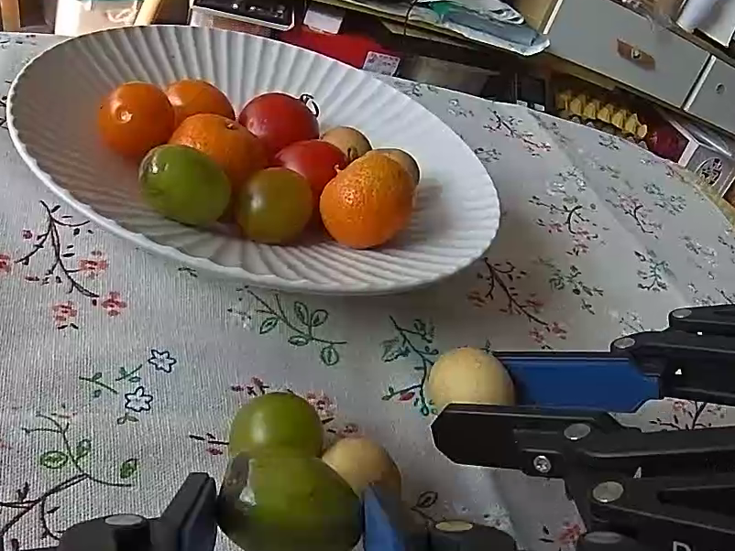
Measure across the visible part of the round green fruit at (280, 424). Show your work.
Real size ~ 2.6 cm
Edge pixels: (232, 423), (322, 425)
Size in the image = sqrt((322 - 232)**2 + (425 - 423)**2) = 90 px
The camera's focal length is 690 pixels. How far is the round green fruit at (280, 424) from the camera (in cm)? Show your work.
Distance = focal length * real size / size in the image = 690 * 2.6 / 90 = 19.9 cm
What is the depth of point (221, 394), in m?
0.22
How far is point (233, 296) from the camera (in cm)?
25.5
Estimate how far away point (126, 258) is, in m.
0.25
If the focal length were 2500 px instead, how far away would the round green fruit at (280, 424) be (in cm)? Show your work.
Distance = focal length * real size / size in the image = 2500 * 2.6 / 90 = 72.2 cm
